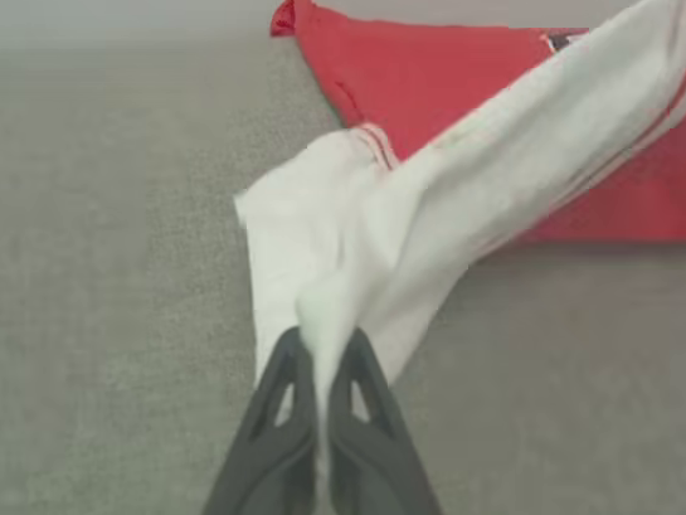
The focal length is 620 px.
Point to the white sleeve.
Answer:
(349,243)

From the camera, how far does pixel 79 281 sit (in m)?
0.206

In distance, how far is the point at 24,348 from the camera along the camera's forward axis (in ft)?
0.613

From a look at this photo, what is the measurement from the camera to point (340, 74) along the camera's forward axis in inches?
11.50

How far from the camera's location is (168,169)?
250mm

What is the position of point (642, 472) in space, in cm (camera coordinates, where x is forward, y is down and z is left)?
(17.6, 6.4, -8.9)

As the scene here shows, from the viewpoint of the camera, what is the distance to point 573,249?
234mm

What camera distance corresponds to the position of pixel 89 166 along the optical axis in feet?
0.812

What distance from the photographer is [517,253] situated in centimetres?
23.1

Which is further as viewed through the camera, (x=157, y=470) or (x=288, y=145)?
(x=288, y=145)

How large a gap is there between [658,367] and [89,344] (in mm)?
184

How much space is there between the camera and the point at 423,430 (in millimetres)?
179

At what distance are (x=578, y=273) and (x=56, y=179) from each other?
20.3cm

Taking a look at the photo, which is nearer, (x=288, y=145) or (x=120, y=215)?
(x=120, y=215)

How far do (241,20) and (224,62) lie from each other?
8.79 inches

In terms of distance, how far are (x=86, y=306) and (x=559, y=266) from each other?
0.167 m

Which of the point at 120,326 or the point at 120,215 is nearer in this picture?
the point at 120,326

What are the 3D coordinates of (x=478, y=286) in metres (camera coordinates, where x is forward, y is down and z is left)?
(0.218, 0.010, -0.048)
